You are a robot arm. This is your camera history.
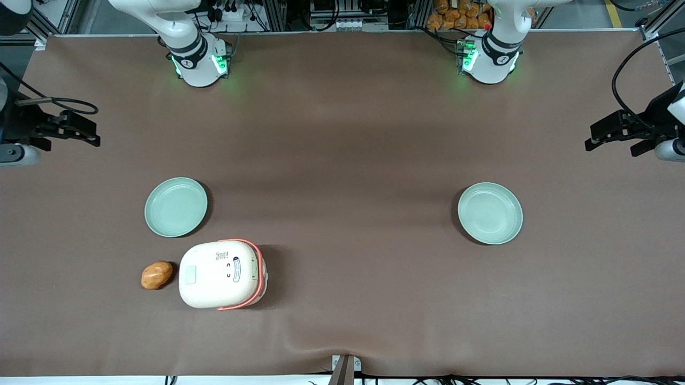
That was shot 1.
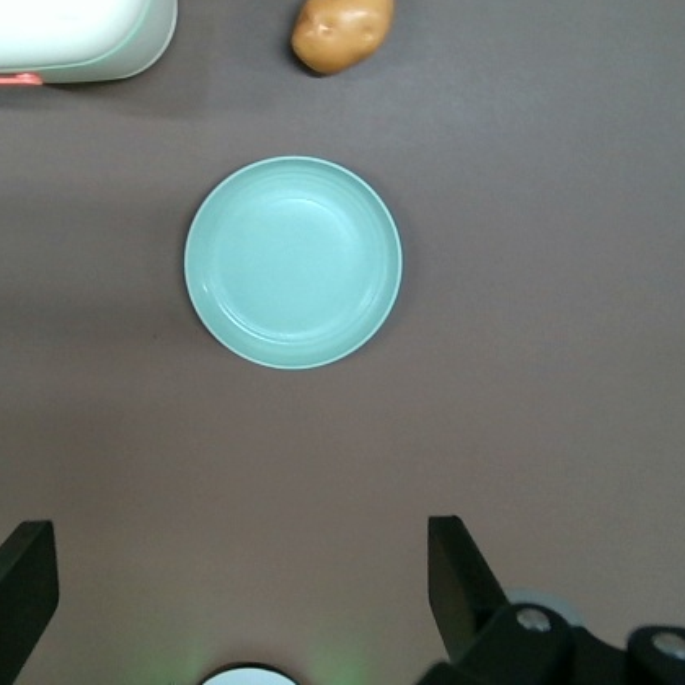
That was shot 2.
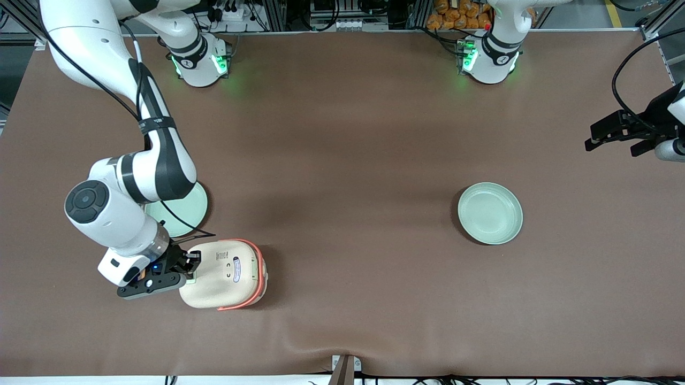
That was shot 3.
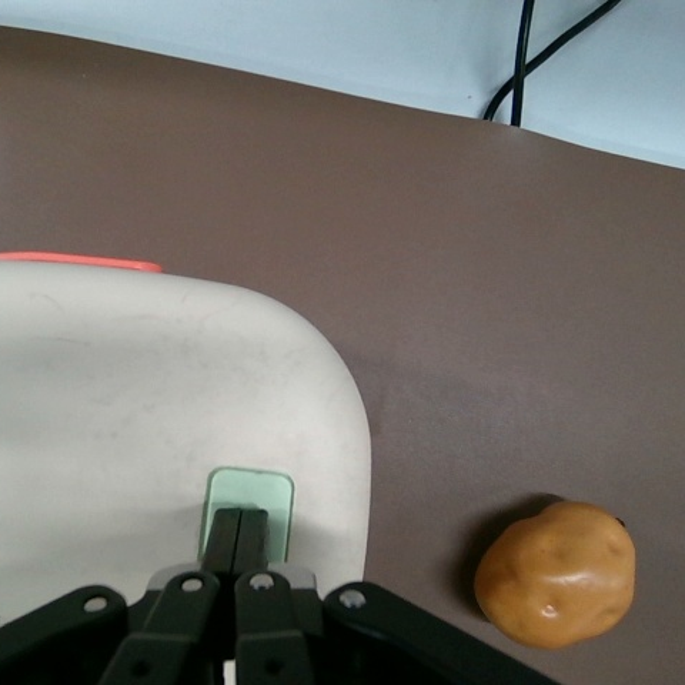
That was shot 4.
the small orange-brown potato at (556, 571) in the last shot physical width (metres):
0.09
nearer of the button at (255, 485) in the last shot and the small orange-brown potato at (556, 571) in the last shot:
button
